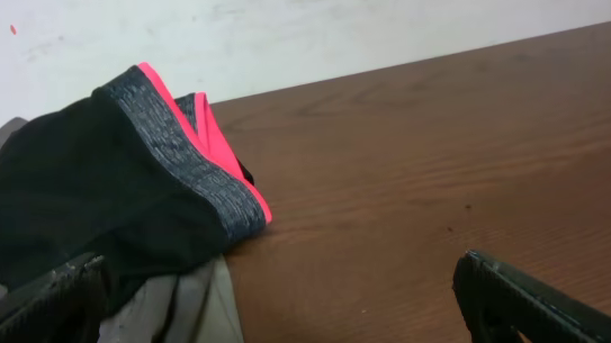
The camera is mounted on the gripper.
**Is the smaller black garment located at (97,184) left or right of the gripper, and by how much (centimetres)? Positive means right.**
-13.0

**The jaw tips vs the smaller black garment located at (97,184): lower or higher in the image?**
lower

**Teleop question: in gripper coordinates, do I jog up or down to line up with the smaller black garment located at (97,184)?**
down

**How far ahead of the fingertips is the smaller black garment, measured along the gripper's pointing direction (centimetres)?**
14.4

